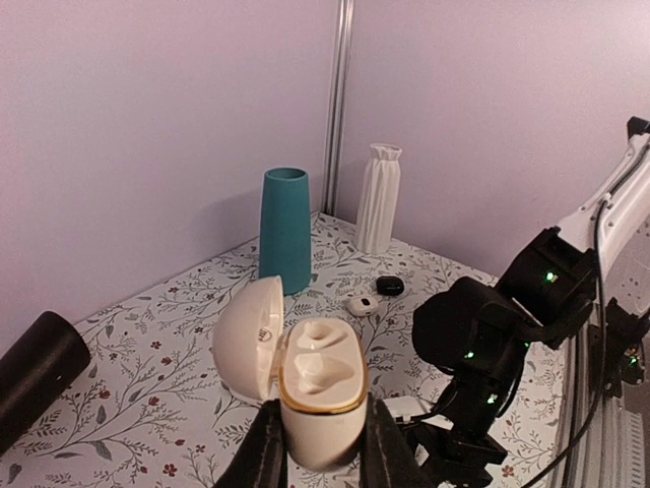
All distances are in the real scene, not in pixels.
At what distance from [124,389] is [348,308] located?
382mm

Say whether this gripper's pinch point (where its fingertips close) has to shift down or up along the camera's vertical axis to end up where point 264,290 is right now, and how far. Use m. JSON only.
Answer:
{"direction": "up", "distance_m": 0.038}

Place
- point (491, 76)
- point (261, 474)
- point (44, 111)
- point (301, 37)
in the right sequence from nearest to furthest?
1. point (261, 474)
2. point (44, 111)
3. point (491, 76)
4. point (301, 37)

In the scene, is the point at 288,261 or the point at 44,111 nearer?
the point at 44,111

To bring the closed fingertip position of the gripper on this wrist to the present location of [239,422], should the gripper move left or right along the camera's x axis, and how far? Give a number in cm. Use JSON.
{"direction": "left", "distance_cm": 10.2}

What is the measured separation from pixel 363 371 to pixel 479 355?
0.619 feet

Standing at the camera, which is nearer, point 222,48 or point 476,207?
point 222,48

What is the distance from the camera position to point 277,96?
71.1 cm

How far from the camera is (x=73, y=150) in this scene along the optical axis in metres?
0.403

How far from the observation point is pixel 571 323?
0.738 ft

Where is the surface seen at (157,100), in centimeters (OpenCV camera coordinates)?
(-26.8, -22.7, 49.3)

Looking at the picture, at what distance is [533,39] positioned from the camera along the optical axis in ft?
1.806

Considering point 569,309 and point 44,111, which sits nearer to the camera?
point 569,309

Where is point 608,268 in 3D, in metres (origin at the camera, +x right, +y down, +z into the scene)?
(0.254, 0.026, 0.233)

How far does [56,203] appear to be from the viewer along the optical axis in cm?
40.5

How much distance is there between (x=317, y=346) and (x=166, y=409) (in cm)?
39.6

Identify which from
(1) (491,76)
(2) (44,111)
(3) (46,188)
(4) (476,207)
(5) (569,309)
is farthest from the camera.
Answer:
(4) (476,207)

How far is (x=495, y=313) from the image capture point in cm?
22.6

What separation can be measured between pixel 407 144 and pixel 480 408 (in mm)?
682

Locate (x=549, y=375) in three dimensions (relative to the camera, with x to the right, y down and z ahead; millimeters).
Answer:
(376, 225, 457)

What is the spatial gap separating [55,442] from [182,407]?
0.182 m

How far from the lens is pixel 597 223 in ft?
0.787

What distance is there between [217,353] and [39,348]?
42.3 centimetres

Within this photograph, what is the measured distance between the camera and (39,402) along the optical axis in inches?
11.63

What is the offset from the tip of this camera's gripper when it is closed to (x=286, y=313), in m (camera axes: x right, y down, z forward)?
(-0.060, 0.074, 0.481)

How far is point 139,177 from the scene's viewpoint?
51.6cm

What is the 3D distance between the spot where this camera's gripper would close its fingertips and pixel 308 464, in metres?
0.020
